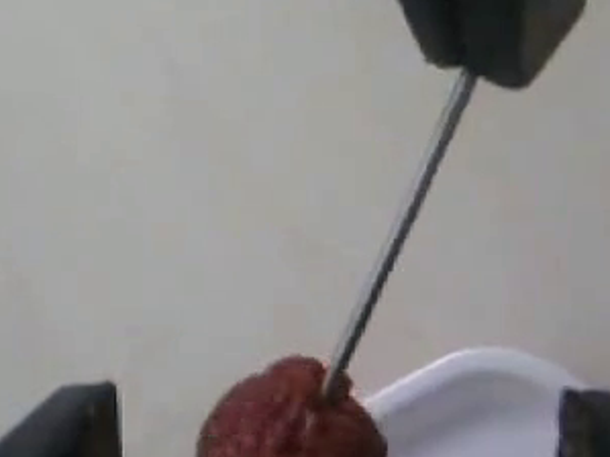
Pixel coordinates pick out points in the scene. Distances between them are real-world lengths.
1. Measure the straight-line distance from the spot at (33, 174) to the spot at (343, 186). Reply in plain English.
From the spot at (33, 174) to the spot at (343, 186) it is 9.5 cm.
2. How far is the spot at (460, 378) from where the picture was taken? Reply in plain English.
The range from the camera to the spot at (460, 378) is 26.6 cm.
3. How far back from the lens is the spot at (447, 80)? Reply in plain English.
The z-distance from the camera to the spot at (447, 80) is 27.6 cm.
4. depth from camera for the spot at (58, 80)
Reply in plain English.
The spot at (58, 80) has a depth from the camera of 30.5 cm.
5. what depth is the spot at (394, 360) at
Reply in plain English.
The spot at (394, 360) has a depth from the camera of 27.7 cm.
